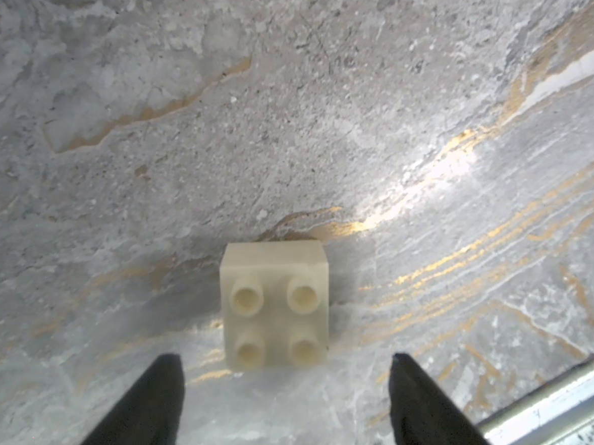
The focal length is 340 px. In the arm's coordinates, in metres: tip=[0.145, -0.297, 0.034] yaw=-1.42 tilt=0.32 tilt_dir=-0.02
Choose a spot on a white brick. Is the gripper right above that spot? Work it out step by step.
White brick: pixel (275, 304)
Going straight down, the gripper lands at: (285, 354)
Offset right in the image ≈ -0.003 m
Offset up in the image ≈ 0.015 m
Image right, in the arm's axes = (cos(yaw), sin(yaw)) = (cos(-1.42), sin(-1.42)) = (0.150, -0.989)
Image up, in the arm's axes = (-sin(yaw), cos(yaw)) = (0.989, 0.150)
Move = offset right × image right + offset up × image up = -0.003 × (0.150, -0.989) + 0.015 × (0.989, 0.150) = (0.014, 0.005) m
Target = tip + move = (0.145, -0.297) + (0.014, 0.005) = (0.159, -0.292) m
Length of the move = √(0.014² + 0.005²) = 0.015 m
Lined up (within 0.02 m)? 0.015 < 0.02, so yes
